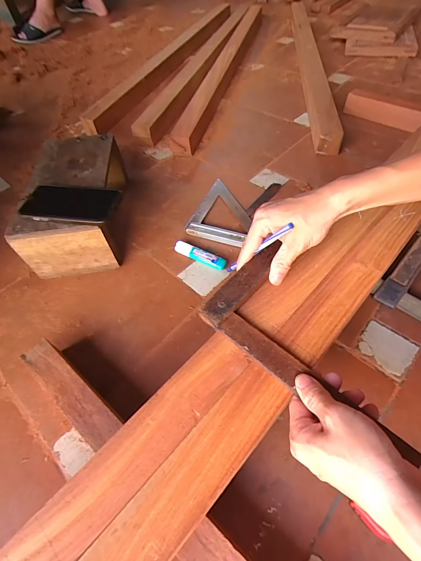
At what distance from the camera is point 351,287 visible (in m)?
0.381

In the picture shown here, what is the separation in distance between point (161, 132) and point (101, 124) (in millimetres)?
179

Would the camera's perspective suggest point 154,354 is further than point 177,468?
Yes

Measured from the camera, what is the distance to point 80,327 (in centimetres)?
49.6

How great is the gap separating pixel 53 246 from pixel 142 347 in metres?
0.228

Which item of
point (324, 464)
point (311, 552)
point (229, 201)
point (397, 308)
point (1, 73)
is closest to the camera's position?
point (324, 464)

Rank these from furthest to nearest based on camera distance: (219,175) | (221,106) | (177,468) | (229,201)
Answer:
(221,106)
(219,175)
(229,201)
(177,468)

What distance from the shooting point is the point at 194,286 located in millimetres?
530

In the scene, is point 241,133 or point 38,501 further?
point 241,133

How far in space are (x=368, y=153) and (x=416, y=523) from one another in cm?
76.9

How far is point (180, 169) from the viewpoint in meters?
0.731

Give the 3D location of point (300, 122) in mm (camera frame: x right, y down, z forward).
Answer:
(261, -456, 843)

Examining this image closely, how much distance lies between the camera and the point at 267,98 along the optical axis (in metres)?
0.949

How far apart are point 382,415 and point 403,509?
8.57 inches

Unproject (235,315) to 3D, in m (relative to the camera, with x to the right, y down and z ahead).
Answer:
(0.031, 0.043, 0.360)

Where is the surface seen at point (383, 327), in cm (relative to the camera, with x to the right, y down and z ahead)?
(27.0, 7.4, 45.8)

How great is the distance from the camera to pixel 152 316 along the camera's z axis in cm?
50.2

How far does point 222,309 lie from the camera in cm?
35.5

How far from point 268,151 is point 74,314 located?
0.609 m

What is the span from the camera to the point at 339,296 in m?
0.374

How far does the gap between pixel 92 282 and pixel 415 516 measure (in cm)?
52.6

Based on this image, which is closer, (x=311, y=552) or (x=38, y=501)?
(x=311, y=552)

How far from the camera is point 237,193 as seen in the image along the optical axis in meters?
0.677
